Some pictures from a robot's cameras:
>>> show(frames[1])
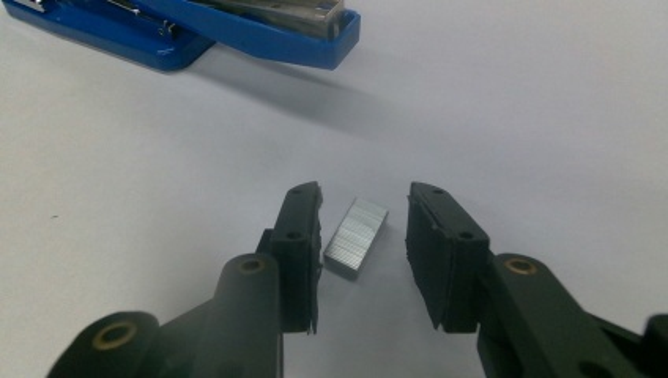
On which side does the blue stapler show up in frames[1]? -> left
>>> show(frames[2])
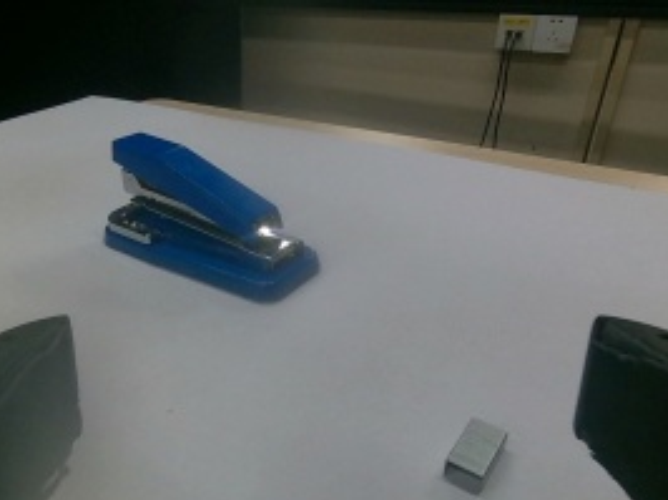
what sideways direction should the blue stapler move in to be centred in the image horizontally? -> right
